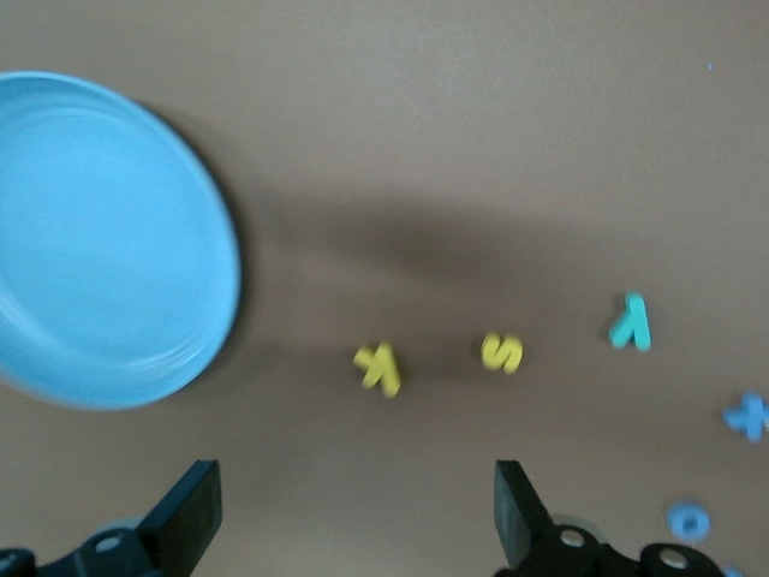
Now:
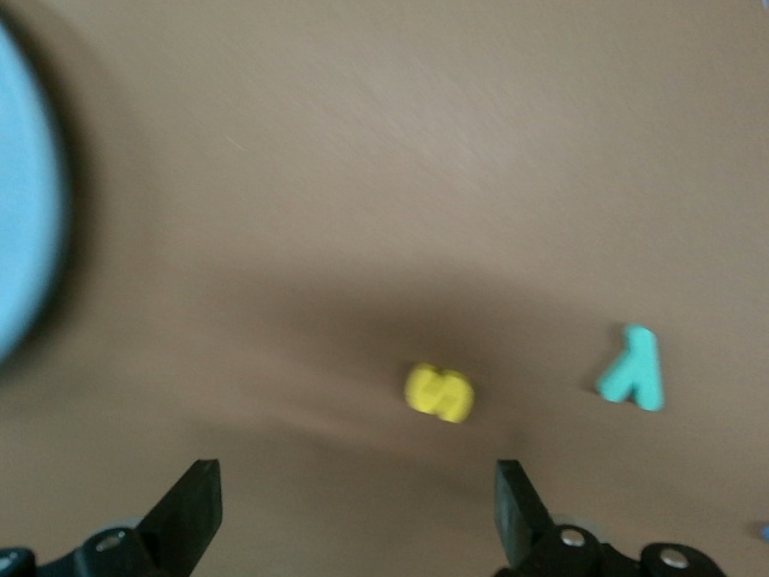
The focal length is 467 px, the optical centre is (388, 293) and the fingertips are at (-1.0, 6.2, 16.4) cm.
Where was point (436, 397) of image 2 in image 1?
[497, 355]
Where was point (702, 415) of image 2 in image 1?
[679, 349]
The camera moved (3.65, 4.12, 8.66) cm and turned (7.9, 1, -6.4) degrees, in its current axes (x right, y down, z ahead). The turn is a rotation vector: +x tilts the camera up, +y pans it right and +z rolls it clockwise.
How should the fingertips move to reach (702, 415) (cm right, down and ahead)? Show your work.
In image 1: (679, 349)
Lens distortion: small
With the camera's turn undone = (679, 349) rotated by (-7.9, -1, 6.4) degrees = (665, 448)
Shift in x = 665 − 702 = -37 px
Pixels from centre = 665 − 388 = 277 px
Depth = (focal length × move right − pixels from centre × move ahead) / shift = (467 × 3.65 − 277 × 8.66) / (-37) = (1704.55 − 2398.82) / (-37) = -694.27 / (-37) = 18.8 cm
Right of the camera ≈ 12.8 cm
Down from the camera ≈ 5.0 cm
From the fingertips = (right, down, depth) − fingertips = (12.8, 5.0, 18.8) − (-1.0, 6.2, 16.4) = (13.8, -1.2, 2.4) cm
Is that point where the fingertips would close? no
